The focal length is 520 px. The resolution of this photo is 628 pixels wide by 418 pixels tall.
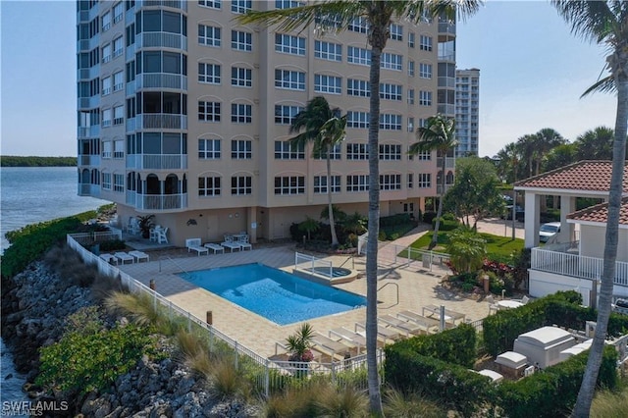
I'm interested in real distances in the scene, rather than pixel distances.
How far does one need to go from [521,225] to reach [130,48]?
3446 cm

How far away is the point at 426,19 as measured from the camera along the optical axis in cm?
1087

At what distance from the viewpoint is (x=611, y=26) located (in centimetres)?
1034

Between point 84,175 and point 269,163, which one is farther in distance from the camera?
point 84,175

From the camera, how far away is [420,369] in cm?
1209

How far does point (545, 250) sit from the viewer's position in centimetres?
2170

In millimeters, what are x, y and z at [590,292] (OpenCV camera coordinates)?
(9158, 2781, 17297)

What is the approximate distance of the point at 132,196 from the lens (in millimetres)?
33750

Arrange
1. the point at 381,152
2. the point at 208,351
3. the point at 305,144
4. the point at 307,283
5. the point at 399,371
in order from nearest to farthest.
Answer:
the point at 399,371, the point at 208,351, the point at 307,283, the point at 305,144, the point at 381,152

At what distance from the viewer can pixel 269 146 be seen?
1390 inches

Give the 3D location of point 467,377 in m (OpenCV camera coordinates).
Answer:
(3.33, 3.65, 11.31)

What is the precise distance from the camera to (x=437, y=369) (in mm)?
11789

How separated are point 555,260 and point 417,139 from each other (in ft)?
79.9

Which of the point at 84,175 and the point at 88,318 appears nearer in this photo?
the point at 88,318

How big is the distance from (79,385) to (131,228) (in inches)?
971

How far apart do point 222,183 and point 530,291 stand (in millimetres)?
20417

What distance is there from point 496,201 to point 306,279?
16.9 m

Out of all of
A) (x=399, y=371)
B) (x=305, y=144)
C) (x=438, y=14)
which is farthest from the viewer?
(x=305, y=144)

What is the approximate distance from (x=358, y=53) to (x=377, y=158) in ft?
102

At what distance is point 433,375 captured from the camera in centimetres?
1181

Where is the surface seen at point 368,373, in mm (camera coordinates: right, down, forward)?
(1137, 3431, 10891)

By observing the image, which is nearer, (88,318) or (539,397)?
(539,397)

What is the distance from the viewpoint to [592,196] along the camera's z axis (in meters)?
22.4
